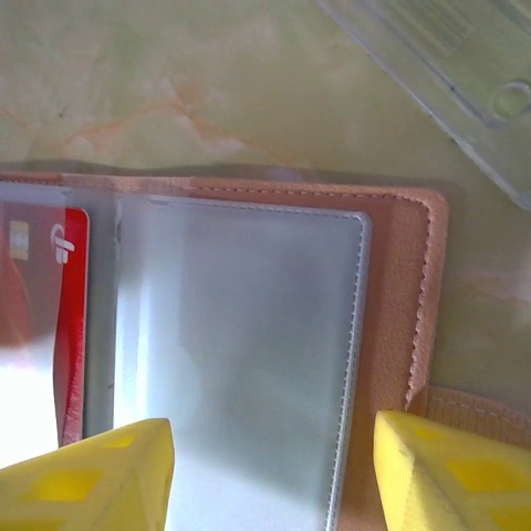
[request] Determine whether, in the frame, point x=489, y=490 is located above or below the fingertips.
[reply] Below.
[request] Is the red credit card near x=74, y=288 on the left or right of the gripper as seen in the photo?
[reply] Left.
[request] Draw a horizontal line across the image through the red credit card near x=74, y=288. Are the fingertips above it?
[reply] No.
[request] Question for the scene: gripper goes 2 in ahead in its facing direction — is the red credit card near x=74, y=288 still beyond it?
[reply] No.
